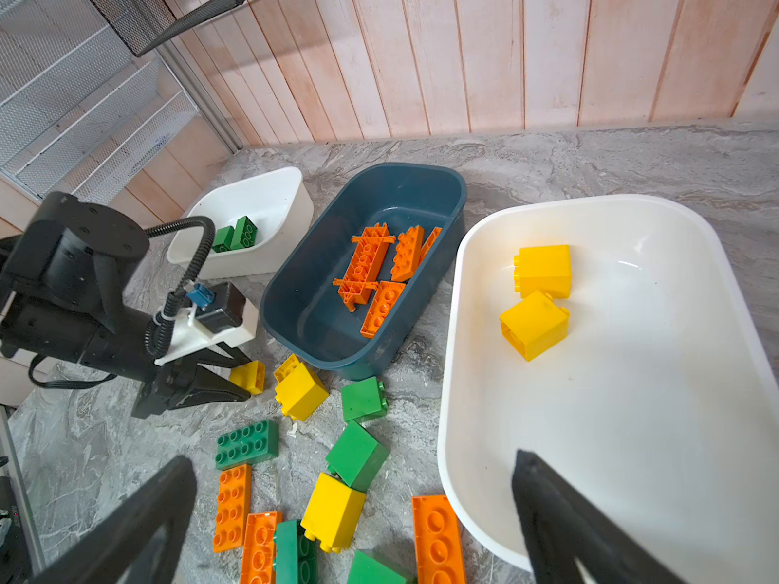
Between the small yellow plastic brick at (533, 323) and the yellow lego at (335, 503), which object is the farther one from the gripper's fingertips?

The small yellow plastic brick.

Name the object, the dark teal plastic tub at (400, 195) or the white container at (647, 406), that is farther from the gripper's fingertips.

The dark teal plastic tub.

